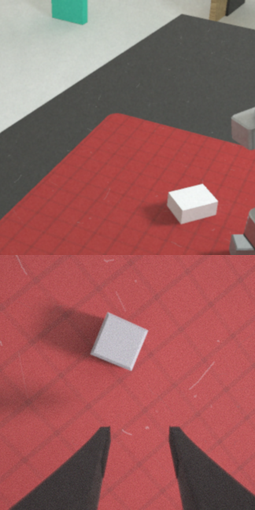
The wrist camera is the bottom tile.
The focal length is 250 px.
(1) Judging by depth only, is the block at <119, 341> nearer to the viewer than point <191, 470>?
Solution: No
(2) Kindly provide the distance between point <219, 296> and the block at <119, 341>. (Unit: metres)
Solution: 0.075 metres
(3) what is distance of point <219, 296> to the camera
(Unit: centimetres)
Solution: 15.7 centimetres
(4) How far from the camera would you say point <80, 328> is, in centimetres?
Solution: 14.9 centimetres
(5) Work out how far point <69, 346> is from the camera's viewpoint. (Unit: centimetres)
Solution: 14.9 centimetres
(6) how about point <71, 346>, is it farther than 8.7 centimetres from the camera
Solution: Yes
